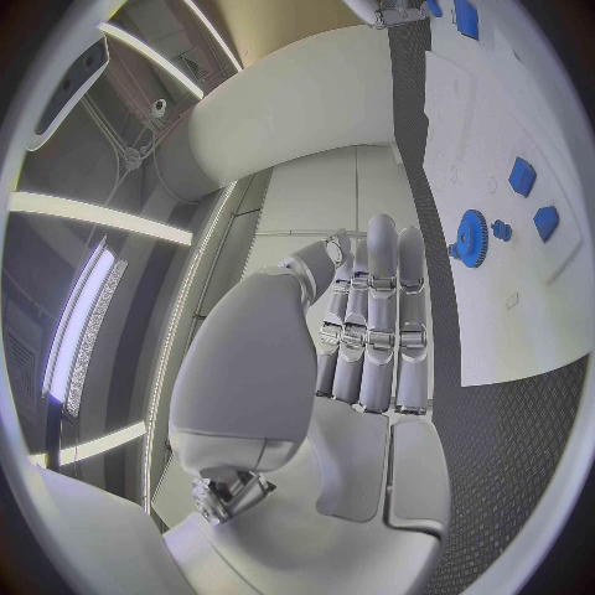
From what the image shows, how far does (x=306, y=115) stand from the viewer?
925mm

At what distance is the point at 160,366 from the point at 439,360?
163.6 centimetres

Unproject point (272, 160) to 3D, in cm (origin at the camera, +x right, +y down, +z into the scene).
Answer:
(-23.9, -94.2, 124.0)

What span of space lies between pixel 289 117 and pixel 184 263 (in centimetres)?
129.7

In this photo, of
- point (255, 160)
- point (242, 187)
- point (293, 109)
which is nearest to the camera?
point (293, 109)

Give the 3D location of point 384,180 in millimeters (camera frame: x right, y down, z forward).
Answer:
(684, -771, 1140)

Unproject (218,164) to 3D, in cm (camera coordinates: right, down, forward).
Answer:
(-73.9, -98.2, 124.5)

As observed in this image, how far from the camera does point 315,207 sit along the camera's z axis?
1238 millimetres

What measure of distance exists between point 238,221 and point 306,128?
1.021 metres

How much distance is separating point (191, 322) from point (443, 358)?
5.518 ft

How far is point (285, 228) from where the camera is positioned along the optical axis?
1.258 meters

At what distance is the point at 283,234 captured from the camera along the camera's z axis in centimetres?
124.3

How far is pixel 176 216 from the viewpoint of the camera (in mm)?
1494

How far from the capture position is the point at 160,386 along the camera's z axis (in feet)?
3.377

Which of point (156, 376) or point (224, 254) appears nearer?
point (156, 376)

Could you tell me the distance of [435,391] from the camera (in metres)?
0.276

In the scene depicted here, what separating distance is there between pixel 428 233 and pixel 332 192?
42.01 inches

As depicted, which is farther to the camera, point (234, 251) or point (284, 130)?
point (234, 251)

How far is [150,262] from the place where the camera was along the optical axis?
4.109 ft

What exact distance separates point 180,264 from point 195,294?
269mm

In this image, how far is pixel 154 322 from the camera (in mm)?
1193

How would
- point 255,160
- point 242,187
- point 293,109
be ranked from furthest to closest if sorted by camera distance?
point 242,187, point 255,160, point 293,109
